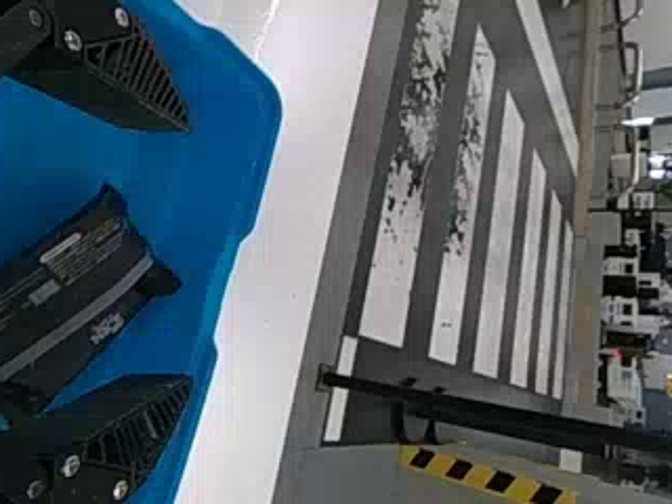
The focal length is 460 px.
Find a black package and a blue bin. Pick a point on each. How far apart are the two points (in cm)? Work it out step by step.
Black package: at (59, 301), depth ≈ 25.9 cm
Blue bin: at (49, 152), depth ≈ 28.5 cm
Gap in the image plane ≈ 9.4 cm
Depth gap = 28.5 − 25.9 = 2.6 cm
Distance = √(gap in the image plane² + depth gap²) = √(9.4² + 2.6²) = 9.8 cm
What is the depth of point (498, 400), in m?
3.52
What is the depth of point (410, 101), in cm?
226.7
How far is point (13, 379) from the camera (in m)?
0.25
